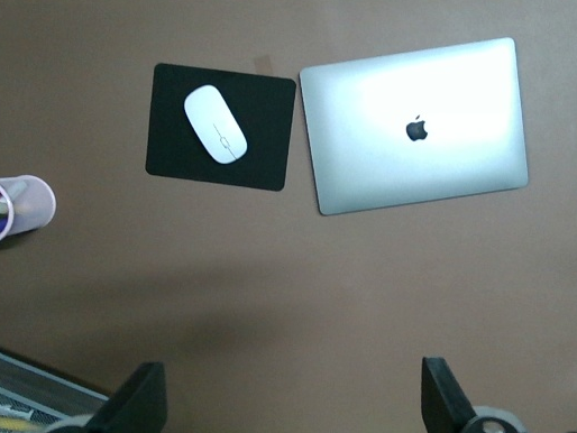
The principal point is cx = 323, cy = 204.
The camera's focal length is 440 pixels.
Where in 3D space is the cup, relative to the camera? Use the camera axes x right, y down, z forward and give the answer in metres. (-0.410, 0.008, 0.606)
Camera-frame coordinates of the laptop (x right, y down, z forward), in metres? (0.125, -0.109, 0.616)
